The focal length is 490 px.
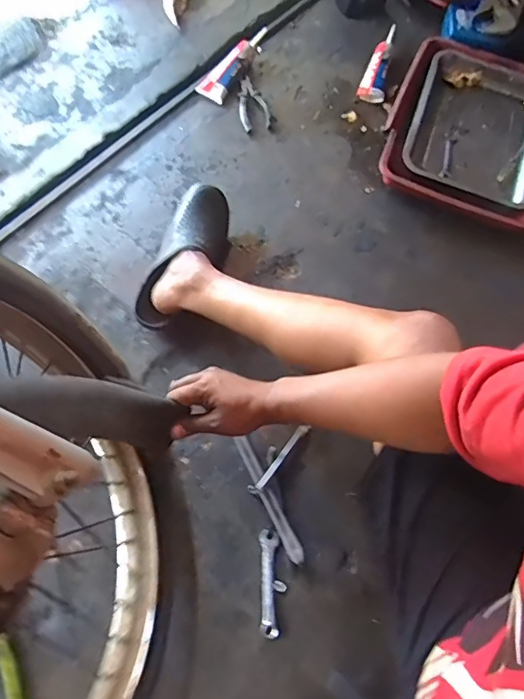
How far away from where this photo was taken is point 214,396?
538 mm

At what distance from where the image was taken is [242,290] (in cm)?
74.3

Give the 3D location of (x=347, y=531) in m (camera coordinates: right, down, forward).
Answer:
(0.122, 0.260, 0.691)

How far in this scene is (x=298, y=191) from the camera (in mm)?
979

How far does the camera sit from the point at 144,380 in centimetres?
82.1

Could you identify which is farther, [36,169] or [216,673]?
[36,169]

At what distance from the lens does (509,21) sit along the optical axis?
1.10m

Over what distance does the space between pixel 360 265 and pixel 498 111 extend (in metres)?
0.50

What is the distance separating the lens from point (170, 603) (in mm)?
530

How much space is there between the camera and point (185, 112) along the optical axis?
1.05m

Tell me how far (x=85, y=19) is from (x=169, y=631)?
1298mm

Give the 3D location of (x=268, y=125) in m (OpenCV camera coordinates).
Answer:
(0.014, -0.476, 1.033)

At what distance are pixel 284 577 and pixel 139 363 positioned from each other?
0.41m

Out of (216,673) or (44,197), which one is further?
(44,197)

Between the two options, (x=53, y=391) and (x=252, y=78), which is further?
(x=252, y=78)

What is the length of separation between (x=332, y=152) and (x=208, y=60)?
0.35 meters

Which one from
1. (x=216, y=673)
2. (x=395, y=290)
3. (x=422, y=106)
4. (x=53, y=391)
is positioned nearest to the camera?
(x=53, y=391)

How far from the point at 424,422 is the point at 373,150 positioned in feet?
2.46

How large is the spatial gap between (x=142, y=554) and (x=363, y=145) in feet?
2.90

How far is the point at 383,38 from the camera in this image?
3.723 ft

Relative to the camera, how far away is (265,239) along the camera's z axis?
0.92 metres

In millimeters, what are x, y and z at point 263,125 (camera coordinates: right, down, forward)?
(2, -475, 1031)

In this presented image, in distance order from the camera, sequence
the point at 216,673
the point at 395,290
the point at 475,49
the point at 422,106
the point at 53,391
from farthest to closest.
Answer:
the point at 475,49 > the point at 422,106 > the point at 395,290 > the point at 216,673 > the point at 53,391
